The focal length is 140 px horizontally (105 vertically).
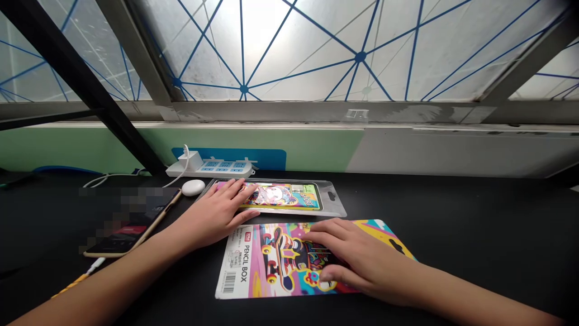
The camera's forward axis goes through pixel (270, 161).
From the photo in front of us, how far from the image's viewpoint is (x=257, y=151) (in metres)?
0.424

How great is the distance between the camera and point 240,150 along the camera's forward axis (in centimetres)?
42.4

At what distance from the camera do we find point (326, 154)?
0.397 meters

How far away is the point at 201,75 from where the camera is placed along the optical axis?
1.145ft

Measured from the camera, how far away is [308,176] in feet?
1.423

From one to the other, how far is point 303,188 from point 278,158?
15.2 cm

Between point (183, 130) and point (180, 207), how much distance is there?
26.4cm

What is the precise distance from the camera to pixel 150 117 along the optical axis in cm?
46.4

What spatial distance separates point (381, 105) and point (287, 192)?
0.384 meters

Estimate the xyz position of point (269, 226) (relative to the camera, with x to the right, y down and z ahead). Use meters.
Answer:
(-0.002, 0.160, 0.265)

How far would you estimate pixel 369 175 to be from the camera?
406 mm

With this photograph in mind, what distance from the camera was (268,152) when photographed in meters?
0.422

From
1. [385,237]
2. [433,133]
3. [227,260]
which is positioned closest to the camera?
[227,260]

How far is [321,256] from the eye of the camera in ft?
0.721

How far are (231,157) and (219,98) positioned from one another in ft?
0.722

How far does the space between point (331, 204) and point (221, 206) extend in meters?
0.204

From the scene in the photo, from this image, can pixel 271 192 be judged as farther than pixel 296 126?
No

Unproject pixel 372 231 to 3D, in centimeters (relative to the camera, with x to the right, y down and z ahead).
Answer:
(18.4, 16.8, 25.7)

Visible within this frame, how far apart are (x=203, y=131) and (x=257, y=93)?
19.8 cm

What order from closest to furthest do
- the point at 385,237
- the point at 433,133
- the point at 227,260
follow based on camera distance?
the point at 227,260
the point at 385,237
the point at 433,133

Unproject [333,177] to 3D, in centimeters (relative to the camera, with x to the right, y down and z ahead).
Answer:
(18.6, 6.0, 42.1)

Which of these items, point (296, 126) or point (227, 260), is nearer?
point (227, 260)
